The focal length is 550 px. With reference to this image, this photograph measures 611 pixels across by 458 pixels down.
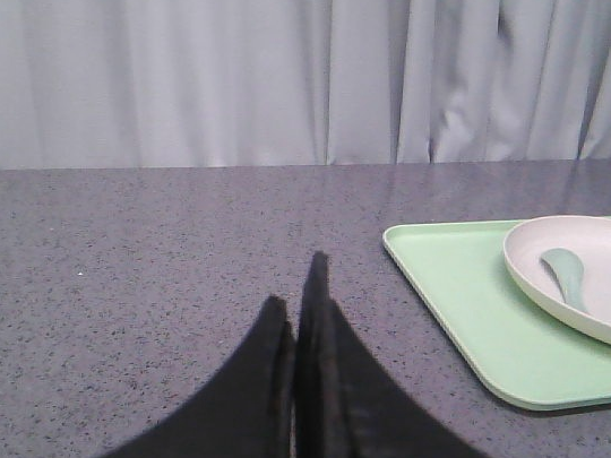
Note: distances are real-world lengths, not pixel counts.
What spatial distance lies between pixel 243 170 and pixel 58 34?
11.02 inches

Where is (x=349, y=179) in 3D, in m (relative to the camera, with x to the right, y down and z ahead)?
(0.060, -0.069, 0.760)

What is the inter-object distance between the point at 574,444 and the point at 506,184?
480 millimetres

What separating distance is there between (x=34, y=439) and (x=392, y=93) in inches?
24.78

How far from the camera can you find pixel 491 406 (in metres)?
0.38

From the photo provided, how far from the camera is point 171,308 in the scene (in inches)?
18.10

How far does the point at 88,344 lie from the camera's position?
1.353ft

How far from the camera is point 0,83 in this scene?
2.202 ft

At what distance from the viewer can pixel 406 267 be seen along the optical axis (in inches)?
20.37

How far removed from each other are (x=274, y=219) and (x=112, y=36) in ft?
1.00

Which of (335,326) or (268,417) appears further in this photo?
(335,326)

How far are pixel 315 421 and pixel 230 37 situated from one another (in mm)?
686

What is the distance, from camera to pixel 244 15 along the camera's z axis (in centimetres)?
70.1

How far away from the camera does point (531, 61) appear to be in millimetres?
814

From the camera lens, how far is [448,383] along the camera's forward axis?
1.288 feet

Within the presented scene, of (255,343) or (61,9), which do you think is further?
(61,9)

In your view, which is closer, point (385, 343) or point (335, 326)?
point (335, 326)

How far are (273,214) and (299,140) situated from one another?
0.620ft

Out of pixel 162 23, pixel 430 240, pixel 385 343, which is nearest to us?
pixel 385 343

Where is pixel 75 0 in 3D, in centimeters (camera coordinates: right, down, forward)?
(-27.1, -26.9, 65.2)

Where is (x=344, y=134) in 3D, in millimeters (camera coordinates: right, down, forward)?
(56, -137, 796)

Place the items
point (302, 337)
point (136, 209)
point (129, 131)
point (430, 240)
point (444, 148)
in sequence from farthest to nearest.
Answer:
point (444, 148), point (129, 131), point (136, 209), point (430, 240), point (302, 337)

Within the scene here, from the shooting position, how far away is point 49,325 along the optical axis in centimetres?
43.1
